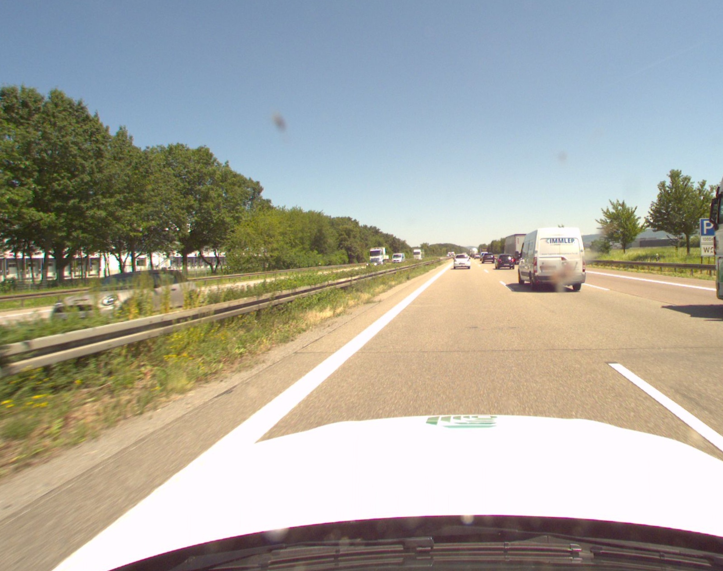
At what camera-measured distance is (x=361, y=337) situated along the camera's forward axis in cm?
848

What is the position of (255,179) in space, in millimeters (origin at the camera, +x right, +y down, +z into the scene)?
(-17634, -18396, 80897)

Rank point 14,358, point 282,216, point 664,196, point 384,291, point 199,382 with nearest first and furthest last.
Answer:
point 14,358
point 199,382
point 384,291
point 664,196
point 282,216

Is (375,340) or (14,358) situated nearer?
(14,358)

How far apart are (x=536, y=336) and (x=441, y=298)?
7154 millimetres

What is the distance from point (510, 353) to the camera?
6.08 meters

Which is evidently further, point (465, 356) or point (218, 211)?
point (218, 211)

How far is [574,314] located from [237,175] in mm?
70862

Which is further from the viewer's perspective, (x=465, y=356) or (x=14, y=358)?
(x=465, y=356)

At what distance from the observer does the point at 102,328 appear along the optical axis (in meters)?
6.07

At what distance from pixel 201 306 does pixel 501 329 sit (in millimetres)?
5254

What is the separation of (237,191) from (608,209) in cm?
5423

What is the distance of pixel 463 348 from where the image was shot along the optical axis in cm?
676

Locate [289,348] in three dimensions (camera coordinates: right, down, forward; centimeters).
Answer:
(-110, 103, 790)

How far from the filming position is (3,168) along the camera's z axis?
4036 centimetres

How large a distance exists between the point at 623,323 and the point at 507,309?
3.20 meters

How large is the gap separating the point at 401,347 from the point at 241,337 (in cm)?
279

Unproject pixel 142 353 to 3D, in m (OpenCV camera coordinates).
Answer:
(-2.89, 0.88, 6.92)

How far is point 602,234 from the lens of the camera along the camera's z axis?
4865 centimetres

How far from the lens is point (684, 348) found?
5722 millimetres

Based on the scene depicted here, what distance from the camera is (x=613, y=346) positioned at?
625 cm

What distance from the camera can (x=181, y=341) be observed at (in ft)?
23.7

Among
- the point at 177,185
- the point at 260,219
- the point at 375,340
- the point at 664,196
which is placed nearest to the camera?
the point at 375,340
